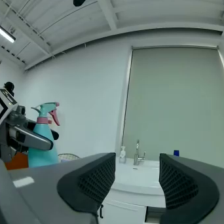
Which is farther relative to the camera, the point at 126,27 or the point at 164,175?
the point at 126,27

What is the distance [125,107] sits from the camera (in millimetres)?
1302

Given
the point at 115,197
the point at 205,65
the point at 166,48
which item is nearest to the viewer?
the point at 115,197

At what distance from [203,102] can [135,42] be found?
55.99 inches

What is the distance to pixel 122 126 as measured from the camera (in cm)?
122.9

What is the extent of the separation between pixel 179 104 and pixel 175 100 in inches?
2.80

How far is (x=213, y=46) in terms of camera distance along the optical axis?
2.910ft

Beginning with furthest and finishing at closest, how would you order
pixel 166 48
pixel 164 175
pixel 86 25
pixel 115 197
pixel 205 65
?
pixel 86 25 → pixel 166 48 → pixel 205 65 → pixel 115 197 → pixel 164 175

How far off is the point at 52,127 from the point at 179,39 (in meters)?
2.445

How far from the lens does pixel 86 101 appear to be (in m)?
1.398

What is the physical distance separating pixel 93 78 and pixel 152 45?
1.132 meters

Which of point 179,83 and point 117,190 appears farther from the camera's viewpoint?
point 179,83

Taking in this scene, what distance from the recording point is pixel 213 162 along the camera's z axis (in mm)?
681

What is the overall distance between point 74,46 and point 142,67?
1.707 m

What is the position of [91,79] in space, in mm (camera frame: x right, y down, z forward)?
(-322, -483, 1484)

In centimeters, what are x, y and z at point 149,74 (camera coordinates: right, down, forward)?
(51.2, -53.6, 128.6)

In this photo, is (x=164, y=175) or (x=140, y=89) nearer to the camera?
(x=164, y=175)

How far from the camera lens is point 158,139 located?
103.2 cm

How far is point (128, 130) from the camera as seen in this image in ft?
3.991

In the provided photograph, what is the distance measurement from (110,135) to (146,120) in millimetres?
469

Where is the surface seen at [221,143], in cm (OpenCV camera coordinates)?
(124.5, 39.8, 68.2)

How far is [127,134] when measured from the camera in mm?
1208

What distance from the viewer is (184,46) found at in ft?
3.718
